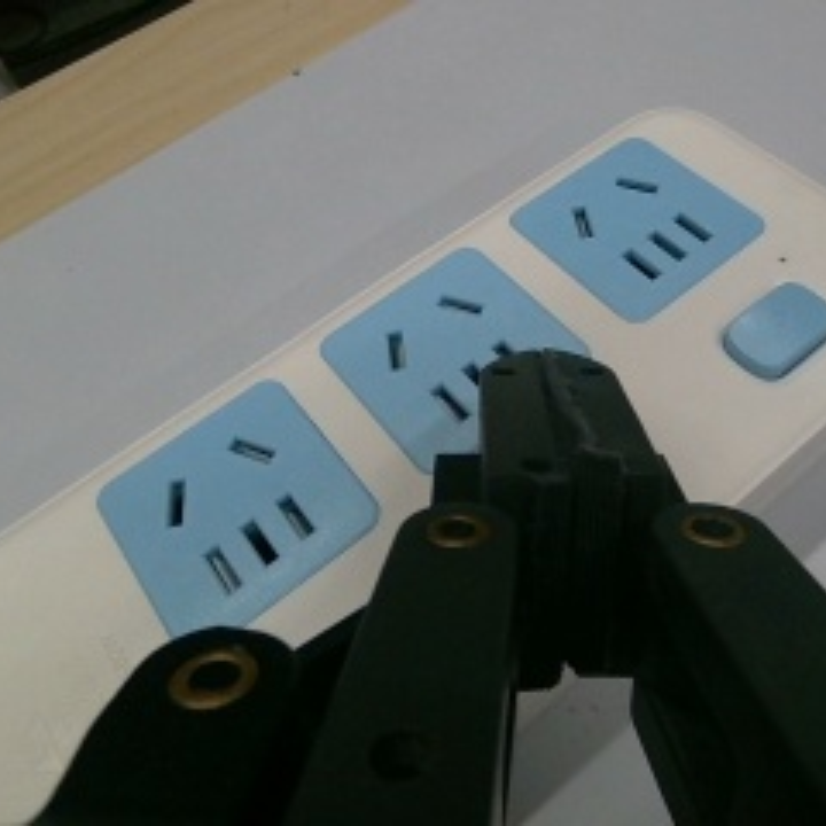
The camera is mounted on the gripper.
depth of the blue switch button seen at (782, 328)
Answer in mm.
120

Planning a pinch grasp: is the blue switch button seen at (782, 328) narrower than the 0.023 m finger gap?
Yes.

